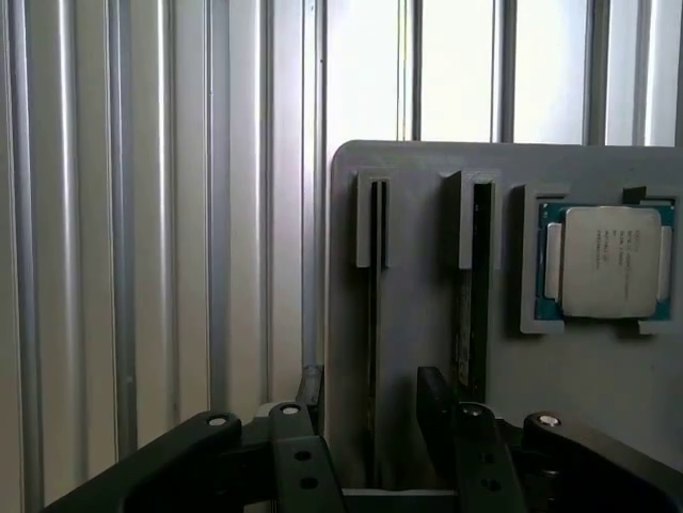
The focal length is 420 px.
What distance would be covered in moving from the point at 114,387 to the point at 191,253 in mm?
66

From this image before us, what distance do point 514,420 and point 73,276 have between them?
7.67 inches

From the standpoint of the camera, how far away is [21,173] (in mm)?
174

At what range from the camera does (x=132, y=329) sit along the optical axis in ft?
0.585

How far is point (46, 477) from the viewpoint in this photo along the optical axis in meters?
0.177

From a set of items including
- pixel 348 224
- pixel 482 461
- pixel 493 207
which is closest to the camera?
pixel 482 461

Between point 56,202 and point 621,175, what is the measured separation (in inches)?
9.27

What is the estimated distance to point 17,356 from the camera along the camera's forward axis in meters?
0.176

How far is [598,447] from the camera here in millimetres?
87

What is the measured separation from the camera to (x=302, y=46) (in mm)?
174

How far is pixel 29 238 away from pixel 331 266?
0.128m

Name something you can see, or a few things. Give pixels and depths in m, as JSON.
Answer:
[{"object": "grey holder", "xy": [427, 171], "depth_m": 0.170}, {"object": "single square processor", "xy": [608, 262], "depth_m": 0.158}, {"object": "ribbed metal table", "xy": [128, 214], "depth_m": 0.176}]

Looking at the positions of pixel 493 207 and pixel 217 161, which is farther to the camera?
pixel 217 161

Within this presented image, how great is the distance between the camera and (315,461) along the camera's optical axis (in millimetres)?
81

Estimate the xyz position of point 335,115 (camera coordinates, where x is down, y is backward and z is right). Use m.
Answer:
(-0.061, -0.175, -0.002)

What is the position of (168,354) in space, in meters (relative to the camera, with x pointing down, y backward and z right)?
(0.039, -0.178, -0.073)

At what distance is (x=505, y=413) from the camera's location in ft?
0.570
